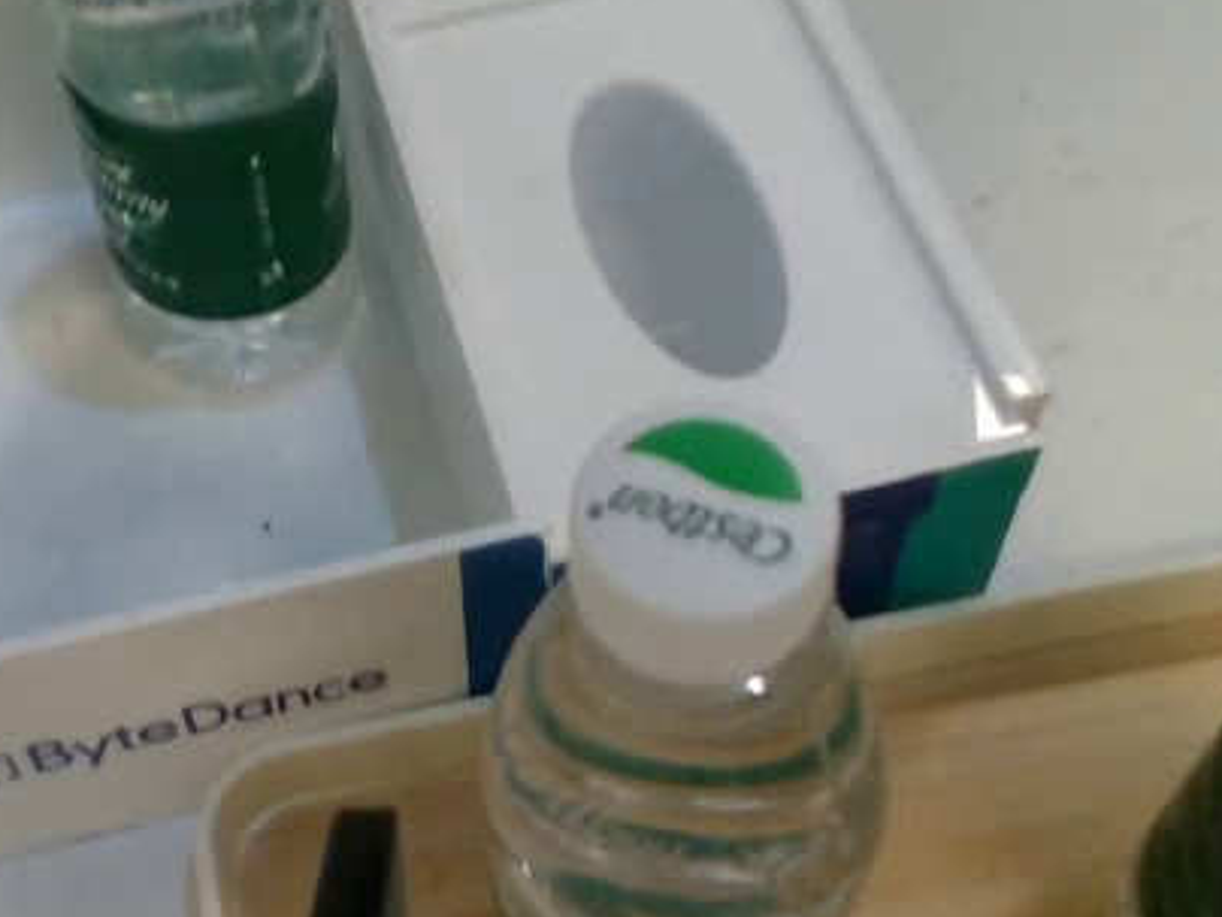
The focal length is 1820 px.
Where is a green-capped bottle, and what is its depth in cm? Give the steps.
Position in the image: (682, 779)
Opposite edges: (484, 784), (876, 751)
Span in pixels = √((876 − 484)² + (784 − 751)²) = 393 px
True span ≈ 5.5 cm
Distance = focal length × true span / span in pixels = 1820 × 5.5 / 393 = 25.5 cm
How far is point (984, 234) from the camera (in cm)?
48.4
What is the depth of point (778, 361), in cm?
37.2
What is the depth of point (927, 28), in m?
0.526
